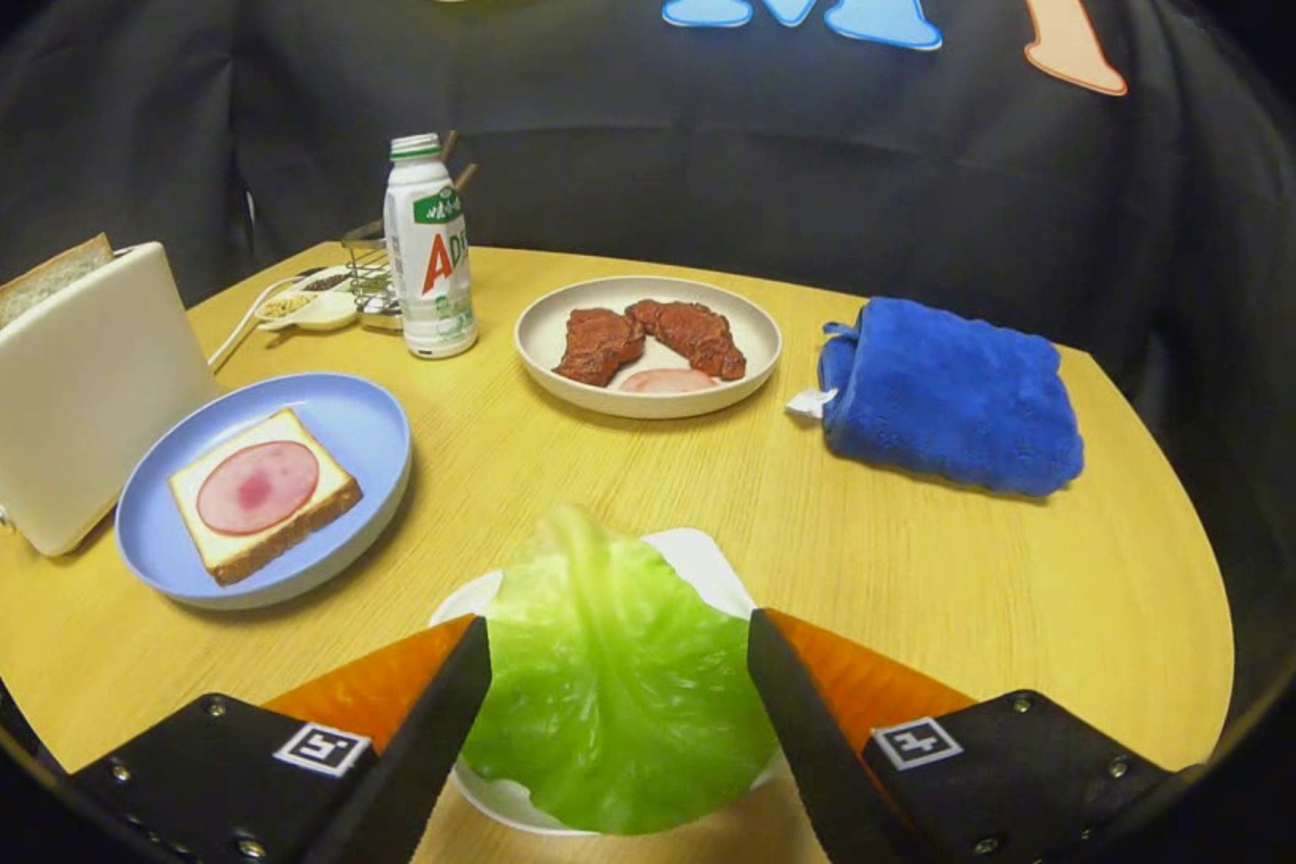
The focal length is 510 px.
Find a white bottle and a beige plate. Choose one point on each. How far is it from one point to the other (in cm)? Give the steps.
White bottle: at (423, 204), depth ≈ 31.6 cm
Beige plate: at (613, 291), depth ≈ 42.8 cm
Offset in the image plane ≈ 14.3 cm
Depth offset = 42.8 - 31.6 = 11.2 cm
Straight-line distance = sqrt(offset in the image plane^2 + depth offset^2) = sqrt(14.3^2 + 11.2^2) = 18.2 cm
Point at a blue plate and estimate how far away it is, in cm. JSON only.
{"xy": [351, 415], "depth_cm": 30.5}
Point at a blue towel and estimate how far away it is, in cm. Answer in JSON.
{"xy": [952, 410], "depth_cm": 25.3}
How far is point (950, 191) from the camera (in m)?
0.499
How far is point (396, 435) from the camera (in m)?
0.281
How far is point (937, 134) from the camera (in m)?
0.455
